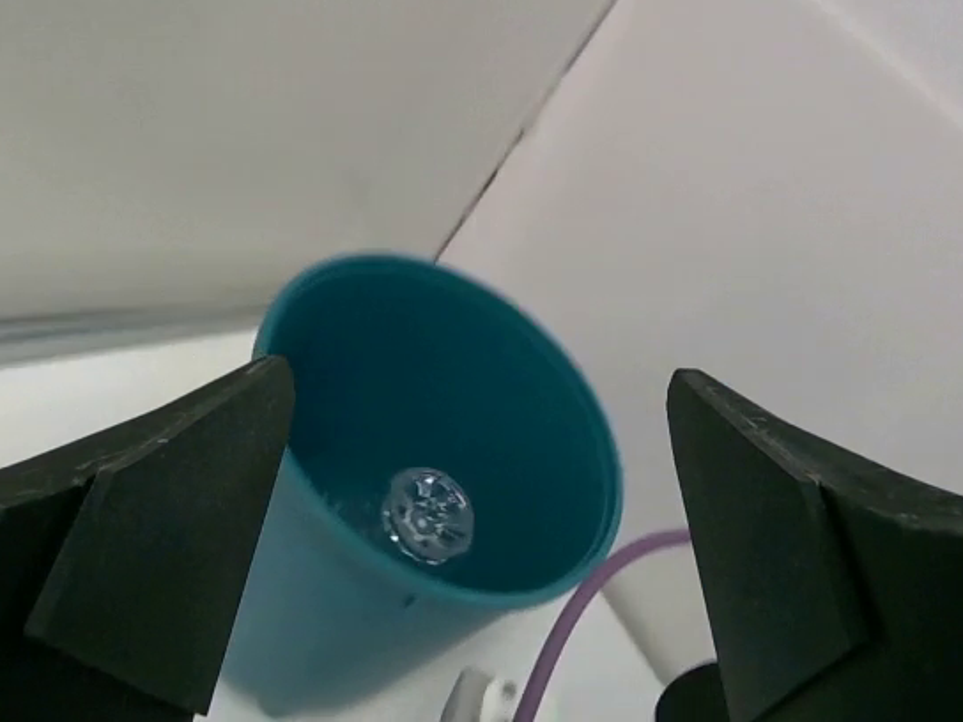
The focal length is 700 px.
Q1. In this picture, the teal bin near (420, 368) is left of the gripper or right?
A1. left

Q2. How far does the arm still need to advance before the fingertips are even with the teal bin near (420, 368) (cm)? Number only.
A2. 22.6

